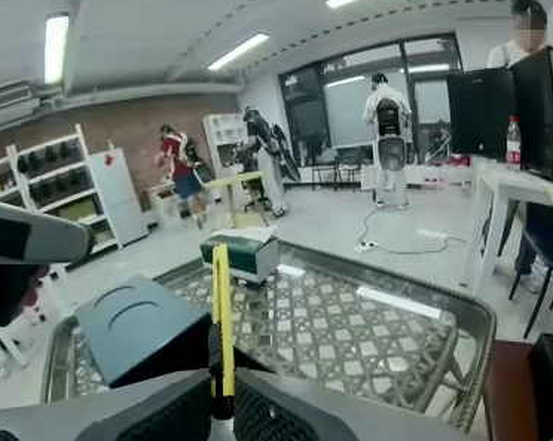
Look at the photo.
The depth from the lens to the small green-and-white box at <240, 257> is 425mm.
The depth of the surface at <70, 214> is 2323mm.
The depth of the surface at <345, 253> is 1877mm.
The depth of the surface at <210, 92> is 4648mm.
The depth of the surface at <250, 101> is 5169mm.
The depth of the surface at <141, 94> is 3310mm.
